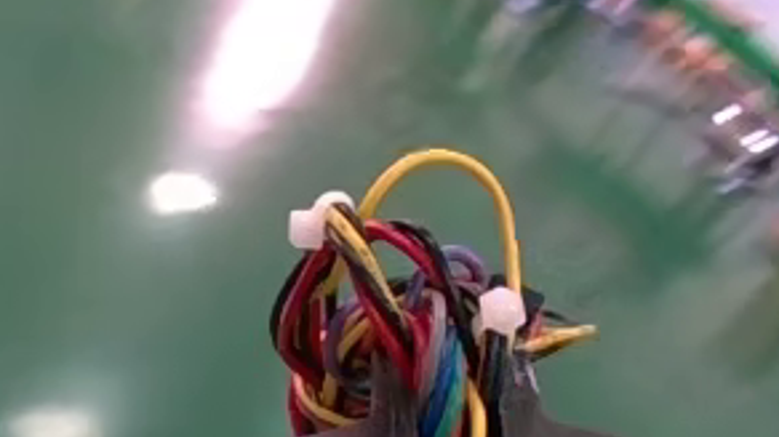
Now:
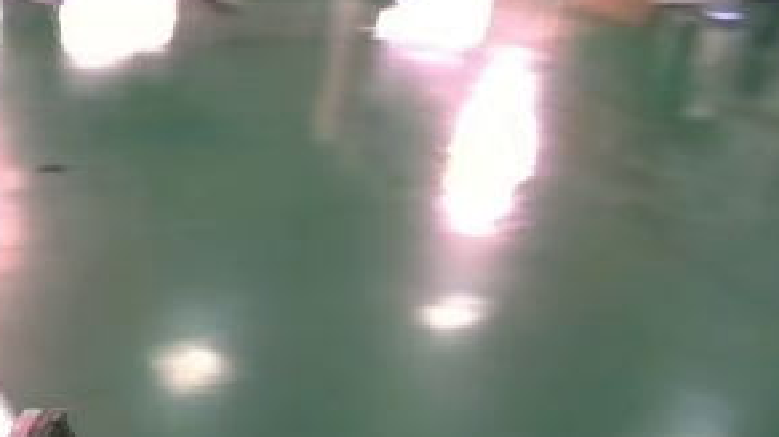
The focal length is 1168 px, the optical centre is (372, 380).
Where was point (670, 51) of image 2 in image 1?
[462, 19]
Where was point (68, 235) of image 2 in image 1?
out of view
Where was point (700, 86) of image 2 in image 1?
[478, 63]
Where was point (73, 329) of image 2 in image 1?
out of view
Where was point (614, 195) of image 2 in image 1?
[366, 148]
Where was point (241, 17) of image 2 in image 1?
out of view
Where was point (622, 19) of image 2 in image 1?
out of view
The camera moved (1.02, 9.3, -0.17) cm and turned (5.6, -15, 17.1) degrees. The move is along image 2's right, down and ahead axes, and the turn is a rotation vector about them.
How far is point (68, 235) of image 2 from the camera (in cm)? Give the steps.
Match in image 1: out of view, so can't triangulate
Depth ≈ 271.5 cm
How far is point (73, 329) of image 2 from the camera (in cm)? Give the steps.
Match in image 1: out of view, so can't triangulate
Depth ≈ 236.4 cm
